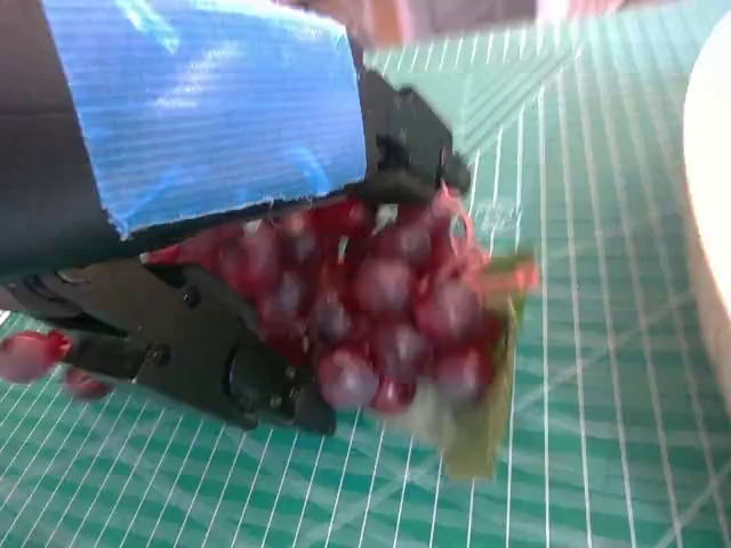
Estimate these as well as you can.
Length of the straight line joining the surface at (368,413) and the surface at (669,432)? A rough figure will do.
0.08 meters.
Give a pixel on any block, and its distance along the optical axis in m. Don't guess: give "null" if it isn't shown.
null
Quick check: how far is the surface at (589,460) from the grapes located at (387,307)? A rough figure will do. Don't guess: give "null" if it isn't shown.
0.07 meters.
